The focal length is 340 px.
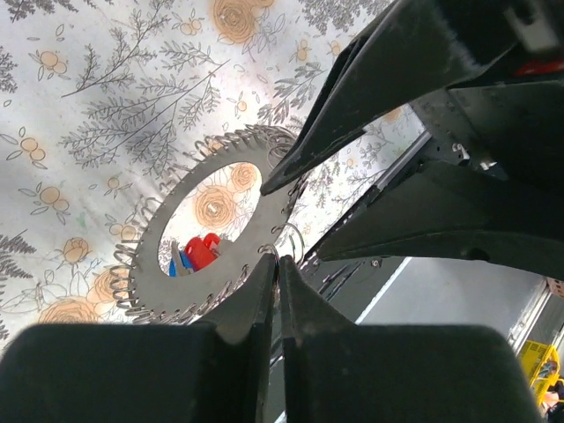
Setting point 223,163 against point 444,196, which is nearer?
point 444,196

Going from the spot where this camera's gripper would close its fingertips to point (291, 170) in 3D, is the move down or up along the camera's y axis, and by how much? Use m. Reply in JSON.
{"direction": "up", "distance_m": 0.037}

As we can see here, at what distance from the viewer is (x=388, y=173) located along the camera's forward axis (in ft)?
1.46

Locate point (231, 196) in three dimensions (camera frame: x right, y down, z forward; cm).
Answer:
(-5.0, -1.8, 32.5)

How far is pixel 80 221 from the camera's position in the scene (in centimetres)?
25.8

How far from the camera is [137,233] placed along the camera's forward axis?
28.2 centimetres

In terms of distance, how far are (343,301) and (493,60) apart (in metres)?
0.38

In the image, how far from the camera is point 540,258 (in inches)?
3.93

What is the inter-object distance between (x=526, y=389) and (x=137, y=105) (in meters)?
0.29

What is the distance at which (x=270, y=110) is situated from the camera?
33.6cm

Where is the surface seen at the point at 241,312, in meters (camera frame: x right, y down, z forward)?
(-0.010, 0.024, 0.084)

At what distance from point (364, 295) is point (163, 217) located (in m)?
0.27

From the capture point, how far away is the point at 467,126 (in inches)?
4.79

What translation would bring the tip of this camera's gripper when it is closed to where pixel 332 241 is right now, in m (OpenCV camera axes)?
(0.029, -0.005, 0.027)

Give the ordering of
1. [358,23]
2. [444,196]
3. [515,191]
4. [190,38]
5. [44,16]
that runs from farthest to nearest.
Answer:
[358,23], [190,38], [44,16], [444,196], [515,191]

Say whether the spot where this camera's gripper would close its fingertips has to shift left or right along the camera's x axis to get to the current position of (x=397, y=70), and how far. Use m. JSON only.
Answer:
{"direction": "right", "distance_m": 0.033}

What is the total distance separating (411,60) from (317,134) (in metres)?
0.05

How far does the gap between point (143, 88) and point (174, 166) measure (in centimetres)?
6.6

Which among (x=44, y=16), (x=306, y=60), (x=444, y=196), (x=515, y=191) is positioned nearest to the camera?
(x=515, y=191)

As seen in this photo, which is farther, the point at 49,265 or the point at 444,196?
the point at 49,265

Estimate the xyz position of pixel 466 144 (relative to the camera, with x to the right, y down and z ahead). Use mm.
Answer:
(72, -28, 134)

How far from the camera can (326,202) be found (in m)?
0.39

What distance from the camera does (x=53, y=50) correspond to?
236 mm

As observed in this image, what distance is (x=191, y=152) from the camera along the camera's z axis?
11.75 inches

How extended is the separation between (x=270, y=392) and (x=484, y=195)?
1.099 feet

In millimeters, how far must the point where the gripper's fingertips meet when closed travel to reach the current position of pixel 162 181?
177

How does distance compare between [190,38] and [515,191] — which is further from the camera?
[190,38]
